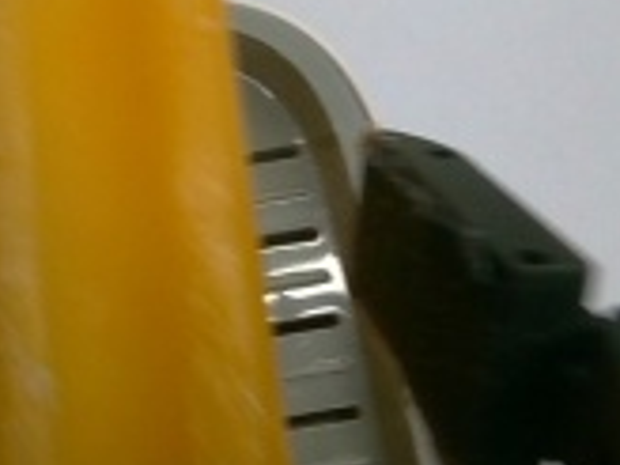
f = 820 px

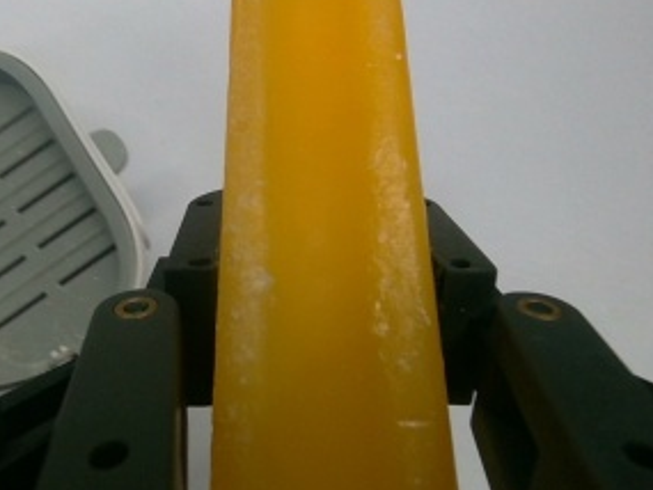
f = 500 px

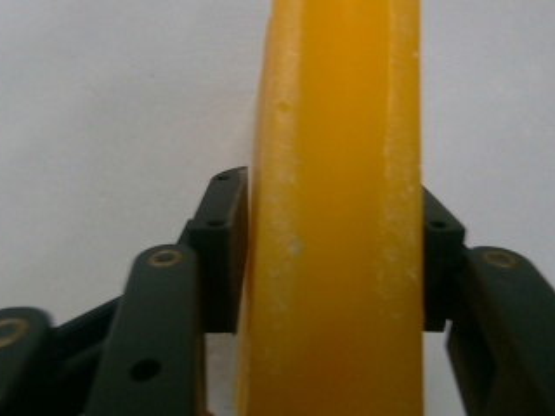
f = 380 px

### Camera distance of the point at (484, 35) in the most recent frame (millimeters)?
152

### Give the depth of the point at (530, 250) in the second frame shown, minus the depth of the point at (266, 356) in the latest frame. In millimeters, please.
196

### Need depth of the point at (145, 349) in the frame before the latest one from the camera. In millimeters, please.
66

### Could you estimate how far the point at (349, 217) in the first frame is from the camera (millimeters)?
149

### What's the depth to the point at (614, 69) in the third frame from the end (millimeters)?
256

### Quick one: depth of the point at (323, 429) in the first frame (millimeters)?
147

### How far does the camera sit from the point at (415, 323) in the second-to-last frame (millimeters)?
73

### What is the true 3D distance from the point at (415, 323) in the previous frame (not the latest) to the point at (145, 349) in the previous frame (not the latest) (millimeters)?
38

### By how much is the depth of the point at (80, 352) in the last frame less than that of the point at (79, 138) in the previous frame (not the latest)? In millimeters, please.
101

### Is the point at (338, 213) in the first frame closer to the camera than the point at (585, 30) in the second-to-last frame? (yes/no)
yes

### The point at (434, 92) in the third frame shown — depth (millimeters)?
146

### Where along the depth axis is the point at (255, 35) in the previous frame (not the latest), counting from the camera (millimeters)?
87

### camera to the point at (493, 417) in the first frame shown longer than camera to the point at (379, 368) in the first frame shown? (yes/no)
no

